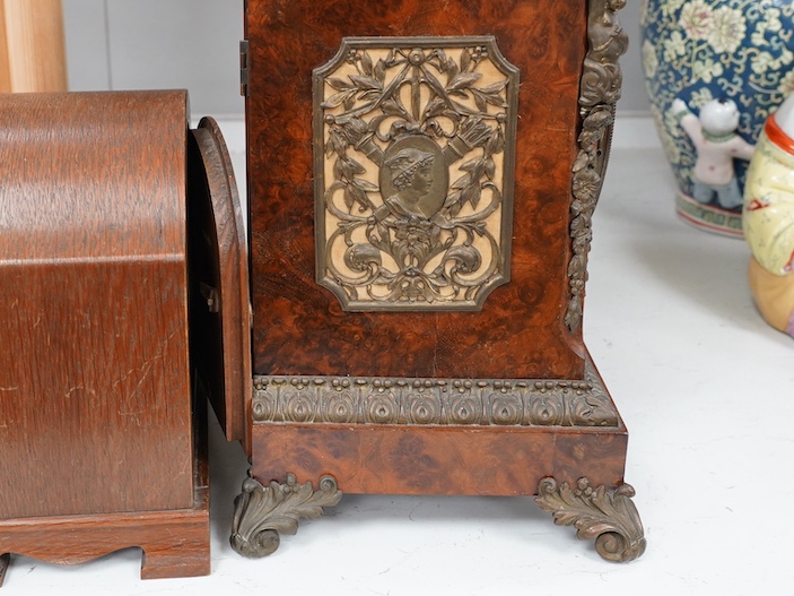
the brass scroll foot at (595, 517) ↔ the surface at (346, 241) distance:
19.0 centimeters
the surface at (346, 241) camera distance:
66.8 centimeters
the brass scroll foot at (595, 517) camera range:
67.7 centimeters
